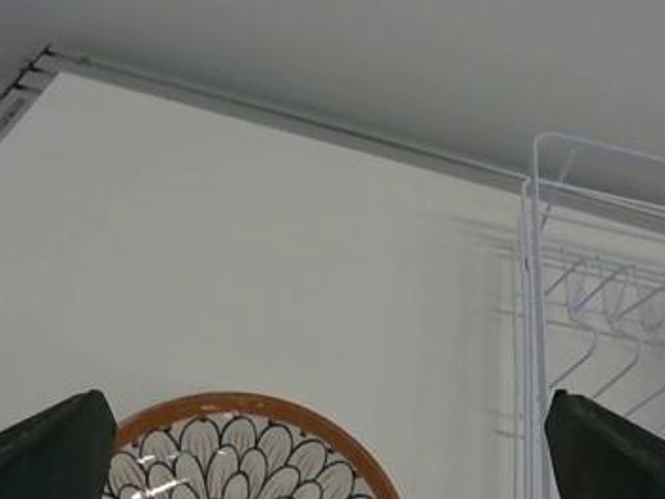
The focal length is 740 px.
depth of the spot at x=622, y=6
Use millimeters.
Approx. 621 mm.

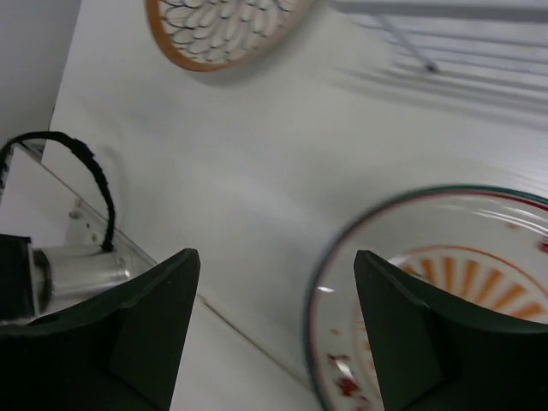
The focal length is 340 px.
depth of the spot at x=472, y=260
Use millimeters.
Approx. 201 mm.

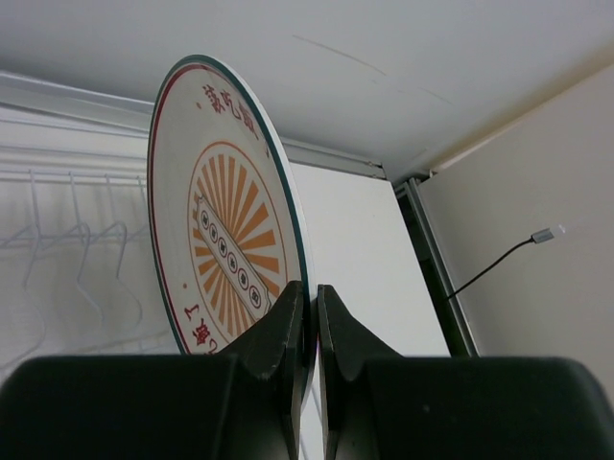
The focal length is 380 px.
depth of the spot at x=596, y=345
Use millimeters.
Approx. 661 mm.

